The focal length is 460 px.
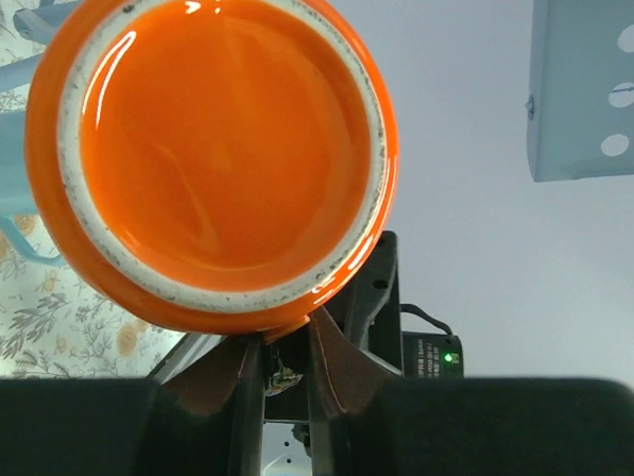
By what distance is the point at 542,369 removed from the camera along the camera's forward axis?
0.783m

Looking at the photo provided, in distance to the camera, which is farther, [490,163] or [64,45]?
[490,163]

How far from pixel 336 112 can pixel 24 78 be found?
9.82 inches

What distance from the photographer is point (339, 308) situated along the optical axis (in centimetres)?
22.8

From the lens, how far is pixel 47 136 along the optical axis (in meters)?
0.087

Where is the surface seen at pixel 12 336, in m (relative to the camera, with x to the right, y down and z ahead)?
(-0.265, 0.085, 0.379)

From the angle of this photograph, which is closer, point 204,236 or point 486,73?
point 204,236

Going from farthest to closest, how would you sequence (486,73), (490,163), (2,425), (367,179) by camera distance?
(490,163) → (486,73) → (367,179) → (2,425)

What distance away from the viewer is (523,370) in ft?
2.593

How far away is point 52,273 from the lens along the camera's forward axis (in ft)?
1.406

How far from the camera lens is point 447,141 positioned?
681 millimetres

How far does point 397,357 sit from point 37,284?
1.141 ft

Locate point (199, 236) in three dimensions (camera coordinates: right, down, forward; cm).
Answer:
(-2.7, 0.0, 10.2)

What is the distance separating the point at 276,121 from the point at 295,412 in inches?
6.30

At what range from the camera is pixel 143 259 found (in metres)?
0.095

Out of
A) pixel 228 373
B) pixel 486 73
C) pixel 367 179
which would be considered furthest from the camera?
pixel 486 73

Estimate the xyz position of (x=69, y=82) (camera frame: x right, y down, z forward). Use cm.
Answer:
(-4.8, -3.0, 8.6)

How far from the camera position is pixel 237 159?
4.08 inches

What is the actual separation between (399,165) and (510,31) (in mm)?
225

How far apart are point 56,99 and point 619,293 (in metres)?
0.817

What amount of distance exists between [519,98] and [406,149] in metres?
0.166

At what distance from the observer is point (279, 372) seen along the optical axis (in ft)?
0.414
